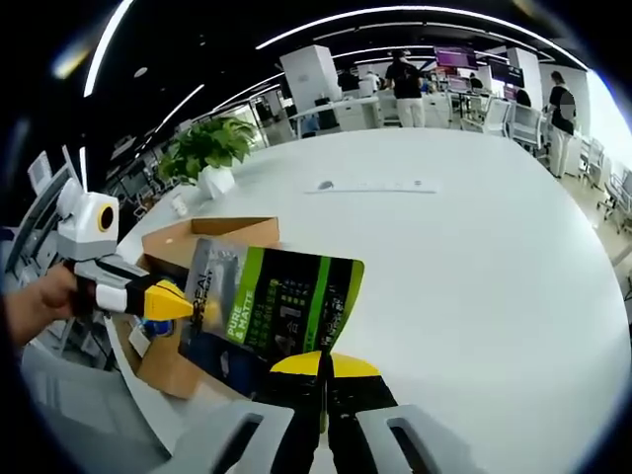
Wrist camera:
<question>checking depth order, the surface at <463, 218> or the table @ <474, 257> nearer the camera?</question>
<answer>the table @ <474, 257></answer>
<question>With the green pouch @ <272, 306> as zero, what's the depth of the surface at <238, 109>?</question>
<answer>roughly 4700 millimeters</answer>
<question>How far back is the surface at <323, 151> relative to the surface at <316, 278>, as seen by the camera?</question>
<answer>roughly 577 millimeters</answer>
